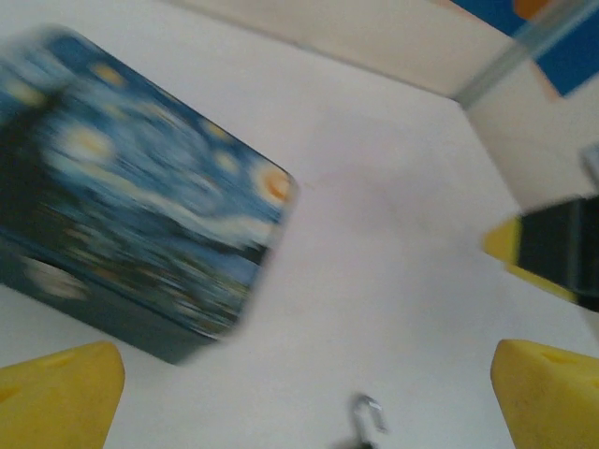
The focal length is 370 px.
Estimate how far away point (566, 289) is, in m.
0.225
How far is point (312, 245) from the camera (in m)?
0.338
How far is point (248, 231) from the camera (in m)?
0.215
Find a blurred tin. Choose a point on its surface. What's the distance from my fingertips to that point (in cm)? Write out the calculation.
Where the fingertips would meet: at (306, 358), depth ≈ 9.3 cm
Blurred tin: at (131, 215), depth ≈ 18.1 cm
Ahead = object depth - fingertip depth = 18.1 - 9.3 = 8.8 cm
Right of the fingertips ≈ -8.5 cm
Down from the fingertips ≈ -3.8 cm
Distance = √(ahead² + right² + down²) = √(8.8² + (-8.5)² + (-3.8)²) = 12.8 cm
